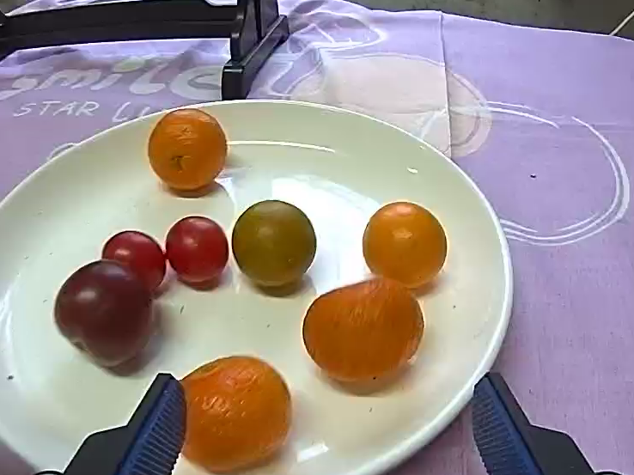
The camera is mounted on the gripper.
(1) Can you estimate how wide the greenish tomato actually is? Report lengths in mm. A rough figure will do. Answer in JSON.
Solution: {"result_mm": 38}
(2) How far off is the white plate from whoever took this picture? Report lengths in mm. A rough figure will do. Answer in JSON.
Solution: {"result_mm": 305}
